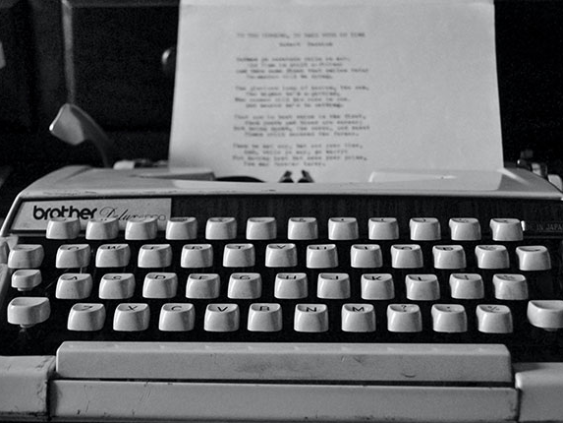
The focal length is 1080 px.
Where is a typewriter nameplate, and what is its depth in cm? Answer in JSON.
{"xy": [90, 210], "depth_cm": 52.7}
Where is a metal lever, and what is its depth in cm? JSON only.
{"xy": [82, 131], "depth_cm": 61.9}
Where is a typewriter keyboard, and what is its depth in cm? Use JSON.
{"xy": [294, 280], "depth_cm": 49.0}
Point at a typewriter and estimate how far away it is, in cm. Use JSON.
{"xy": [288, 304], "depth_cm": 51.9}
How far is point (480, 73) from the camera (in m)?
0.612
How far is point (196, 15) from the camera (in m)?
0.630
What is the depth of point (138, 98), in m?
0.682
